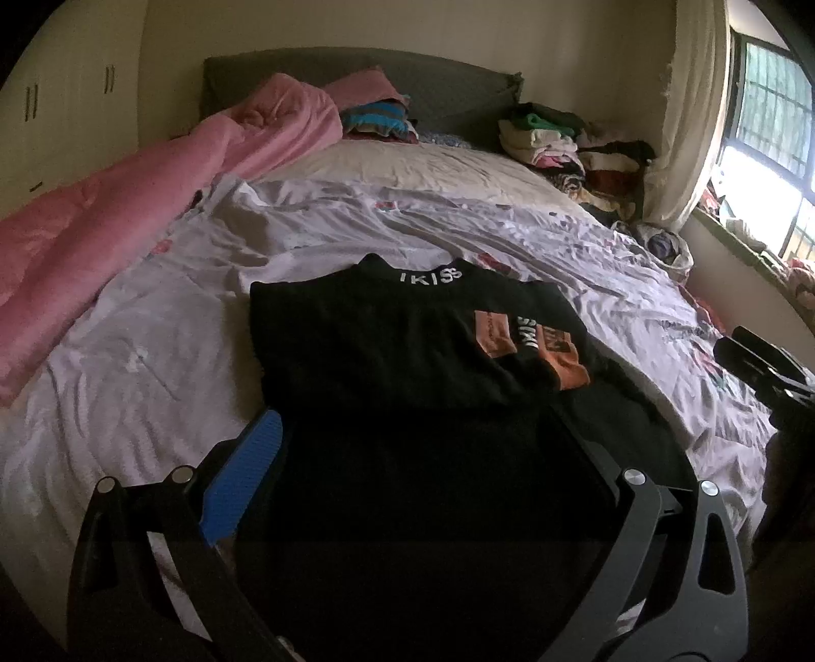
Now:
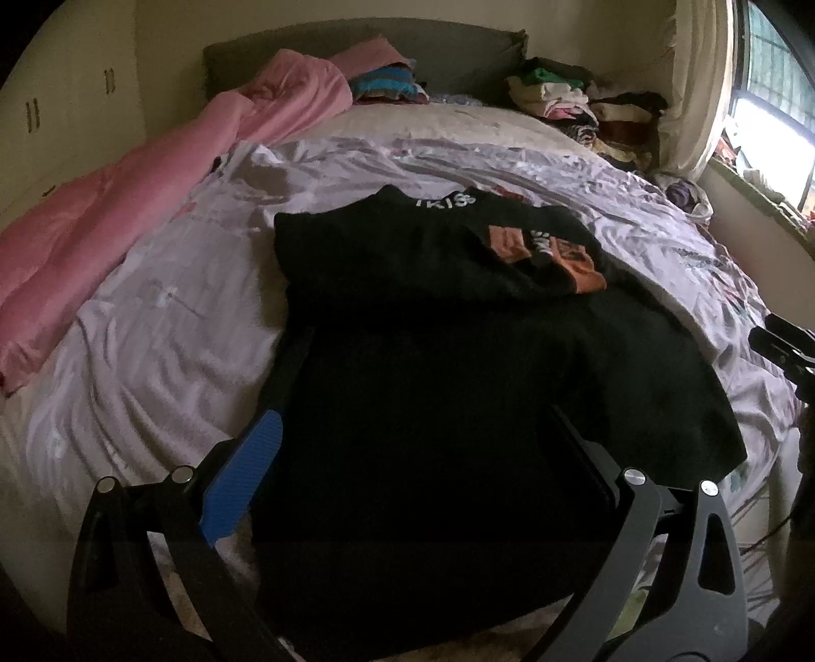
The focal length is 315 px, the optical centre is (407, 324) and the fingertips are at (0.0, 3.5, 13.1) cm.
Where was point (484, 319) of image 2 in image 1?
[466, 428]
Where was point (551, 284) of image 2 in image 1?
[536, 385]
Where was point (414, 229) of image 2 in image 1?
[398, 315]
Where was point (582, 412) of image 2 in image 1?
[556, 523]
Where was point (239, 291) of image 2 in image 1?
[212, 370]
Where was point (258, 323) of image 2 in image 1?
[232, 415]
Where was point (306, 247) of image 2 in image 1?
[283, 329]
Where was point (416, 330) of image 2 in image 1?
[398, 441]
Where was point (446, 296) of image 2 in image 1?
[431, 406]
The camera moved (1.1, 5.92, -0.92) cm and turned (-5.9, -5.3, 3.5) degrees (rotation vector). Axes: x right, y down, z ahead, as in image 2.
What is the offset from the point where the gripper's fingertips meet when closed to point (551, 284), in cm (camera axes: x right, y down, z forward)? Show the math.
Match in image 1: (536, 385)
Lens distortion: too large to triangulate
Estimated depth ≈ 28.0 cm
Right of the camera ≈ 14.0 cm
Down from the camera ≈ -3.8 cm
Offset = (right, down, depth) - fingertips = (14.0, -3.8, 28.0) - (0.0, 3.5, 13.1) = (14.0, -7.3, 14.9) cm
If I closed now, would that point be between the fingertips? no
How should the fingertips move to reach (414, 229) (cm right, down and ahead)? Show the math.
Match in image 1: (398, 315)
Lens distortion: small
Without the rotation = (398, 315) rotated by (5.9, 5.3, -3.5) degrees = (426, 282)
Disparity in y = 282 - 229 = 53 px
Pixels from centre = 282 - 324 = -42 px
Depth = (focal length · move down - pixels from centre · move ahead) / disparity = (315 · 5.92 - (-42) · (-0.92)) / 53 = (1864.8 - 38.64) / 53 = 1826.16 / 53 = 34.5 cm
Right of the camera ≈ 0.9 cm
Down from the camera ≈ -10.8 cm
Offset = (right, down, depth) - fingertips = (0.9, -10.8, 34.5) - (0.0, 3.5, 13.1) = (0.9, -14.3, 21.4) cm
If I closed now, would that point be between the fingertips? no
